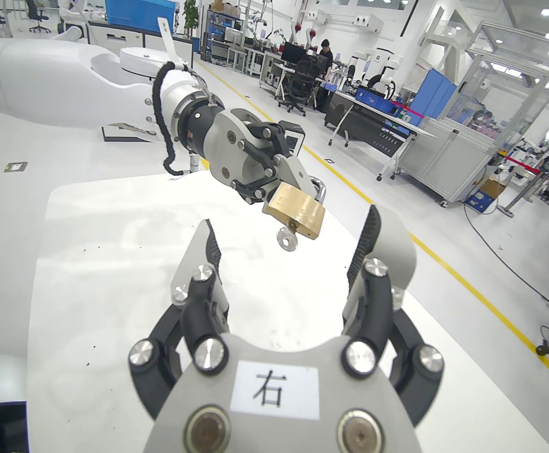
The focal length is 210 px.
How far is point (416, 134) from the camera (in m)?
2.68
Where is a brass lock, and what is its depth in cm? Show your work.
Location: (296, 209)
Endpoints: (273, 195), (321, 227)
Apparent span = sqrt((321 - 273)^2 + (227 - 195)^2) = 58 px
Actual span: about 4.6 cm
Depth = focal length * actual span / apparent span = 210 * 4.6 / 58 = 16.7 cm
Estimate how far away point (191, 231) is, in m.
0.41
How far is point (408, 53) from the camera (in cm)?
489.1
